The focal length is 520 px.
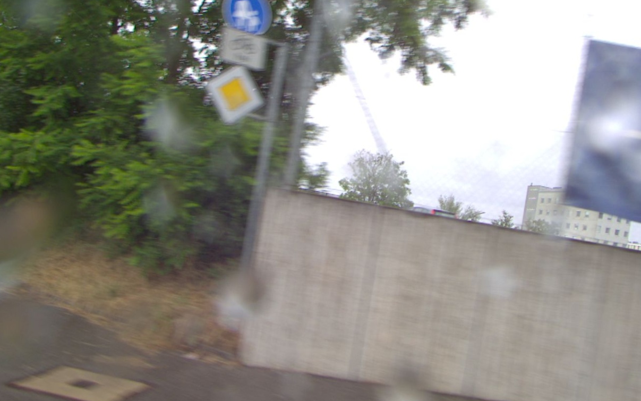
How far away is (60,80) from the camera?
905cm

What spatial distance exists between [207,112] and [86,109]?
2.28 metres

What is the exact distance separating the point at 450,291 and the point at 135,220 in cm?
411

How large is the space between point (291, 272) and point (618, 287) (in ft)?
9.32

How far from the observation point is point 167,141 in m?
6.64

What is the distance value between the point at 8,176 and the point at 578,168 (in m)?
7.51

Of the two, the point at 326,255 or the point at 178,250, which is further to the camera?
the point at 178,250

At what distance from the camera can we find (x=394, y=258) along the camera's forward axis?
14.7ft

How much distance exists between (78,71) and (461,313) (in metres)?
7.14

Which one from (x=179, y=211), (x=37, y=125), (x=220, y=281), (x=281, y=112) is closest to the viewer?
(x=220, y=281)

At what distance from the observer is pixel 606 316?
4418 millimetres

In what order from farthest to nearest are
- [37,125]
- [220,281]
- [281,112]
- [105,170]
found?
[37,125] → [281,112] → [105,170] → [220,281]

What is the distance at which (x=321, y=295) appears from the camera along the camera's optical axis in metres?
4.52

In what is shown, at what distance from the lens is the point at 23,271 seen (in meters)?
7.08

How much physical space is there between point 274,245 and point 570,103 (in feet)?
9.52

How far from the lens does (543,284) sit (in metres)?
4.47

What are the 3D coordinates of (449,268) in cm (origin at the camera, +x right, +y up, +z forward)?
(112, -57, 450)

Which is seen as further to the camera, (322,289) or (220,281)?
(220,281)

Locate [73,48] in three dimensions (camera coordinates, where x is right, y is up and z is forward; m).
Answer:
(-3.91, 2.31, 8.54)

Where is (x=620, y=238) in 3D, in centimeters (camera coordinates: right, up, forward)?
(266, -33, 454)

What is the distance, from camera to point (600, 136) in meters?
4.58

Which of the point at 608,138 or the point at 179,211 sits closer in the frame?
the point at 608,138

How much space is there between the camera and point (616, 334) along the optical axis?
174 inches
